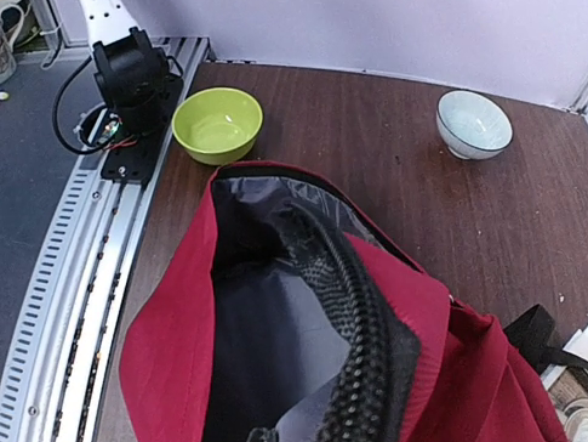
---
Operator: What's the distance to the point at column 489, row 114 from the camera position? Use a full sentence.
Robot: The point at column 489, row 114 appears at a camera distance of 53.2 centimeters.
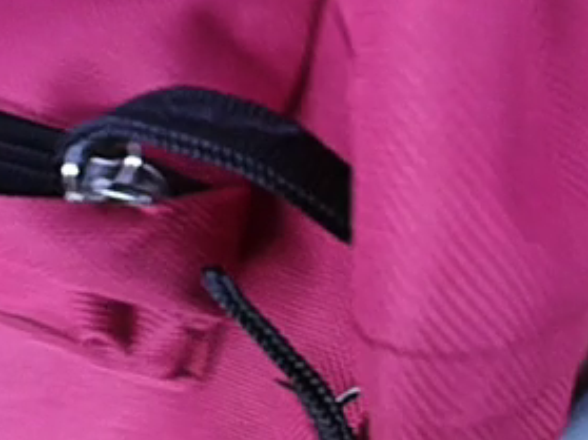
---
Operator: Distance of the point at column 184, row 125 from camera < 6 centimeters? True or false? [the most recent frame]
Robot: false
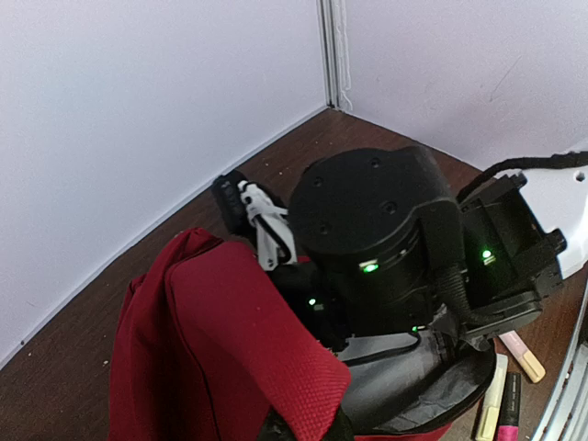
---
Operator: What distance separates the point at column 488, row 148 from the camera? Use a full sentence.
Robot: From where the picture was taken, the point at column 488, row 148 is about 58.0 centimeters away.
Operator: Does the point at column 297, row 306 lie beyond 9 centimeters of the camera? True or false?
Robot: true
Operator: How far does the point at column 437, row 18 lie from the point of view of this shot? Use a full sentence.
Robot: In camera coordinates, the point at column 437, row 18 has a depth of 47.4 centimeters.
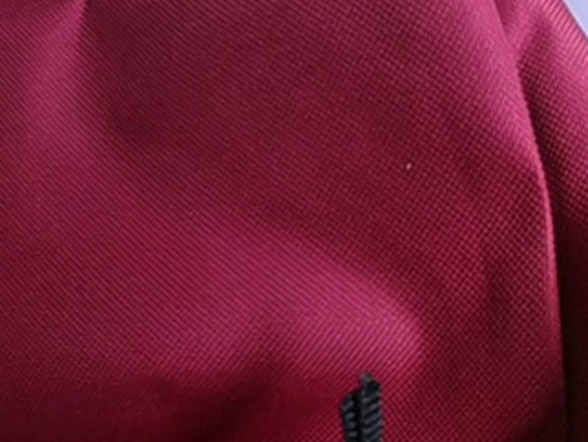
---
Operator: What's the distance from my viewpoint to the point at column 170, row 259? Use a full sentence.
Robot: From the lens, the point at column 170, row 259 is about 13.6 centimeters away.
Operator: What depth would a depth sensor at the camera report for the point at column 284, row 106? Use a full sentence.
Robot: From where the picture was taken, the point at column 284, row 106 is about 13.6 centimeters away.
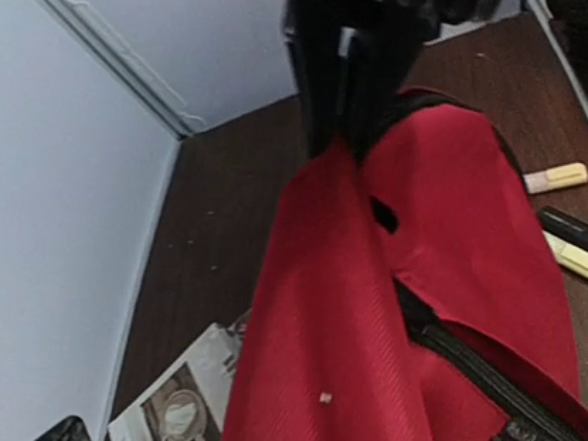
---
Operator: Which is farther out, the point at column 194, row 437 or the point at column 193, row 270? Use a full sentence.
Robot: In terms of distance to the camera, between the point at column 194, row 437 and the point at column 193, row 270 the larger belongs to the point at column 193, row 270.
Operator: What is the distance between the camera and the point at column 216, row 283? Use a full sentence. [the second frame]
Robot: The camera is separated from the point at column 216, row 283 by 12.7 centimeters.
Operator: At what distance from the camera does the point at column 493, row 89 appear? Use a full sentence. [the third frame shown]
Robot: As far as I can tell, the point at column 493, row 89 is 48.9 centimeters from the camera.
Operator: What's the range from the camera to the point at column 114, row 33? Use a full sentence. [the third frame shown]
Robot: The estimated depth of the point at column 114, row 33 from the camera is 36.0 centimeters.
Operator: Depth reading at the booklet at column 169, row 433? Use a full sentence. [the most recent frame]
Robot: Relative to the camera, the booklet at column 169, row 433 sits at a depth of 51.1 centimeters.
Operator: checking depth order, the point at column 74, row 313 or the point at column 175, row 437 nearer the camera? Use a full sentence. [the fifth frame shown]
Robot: Out of the point at column 74, row 313 and the point at column 175, row 437, closest to the camera is the point at column 175, row 437.
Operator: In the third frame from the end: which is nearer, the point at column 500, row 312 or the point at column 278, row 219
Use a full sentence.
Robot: In the depth comparison of the point at column 500, row 312 and the point at column 278, row 219, the closer one is the point at column 500, row 312.
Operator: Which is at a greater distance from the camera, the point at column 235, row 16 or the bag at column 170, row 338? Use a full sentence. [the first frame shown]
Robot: Of the point at column 235, row 16 and the bag at column 170, row 338, the more distant from the viewpoint is the point at column 235, row 16.
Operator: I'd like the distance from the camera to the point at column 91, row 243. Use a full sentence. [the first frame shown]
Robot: Relative to the camera, the point at column 91, row 243 sits at a depth of 45.1 centimeters.
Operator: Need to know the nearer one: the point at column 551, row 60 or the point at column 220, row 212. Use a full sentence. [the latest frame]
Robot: Checking the point at column 551, row 60 against the point at column 220, row 212, the one with less depth is the point at column 551, row 60.
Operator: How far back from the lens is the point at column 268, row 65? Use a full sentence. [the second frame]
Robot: The distance between the lens and the point at column 268, row 65 is 13.0 centimeters.
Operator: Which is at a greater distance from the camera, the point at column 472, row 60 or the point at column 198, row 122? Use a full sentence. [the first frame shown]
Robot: As for the point at column 472, row 60 and the point at column 198, row 122, the farther away is the point at column 472, row 60.
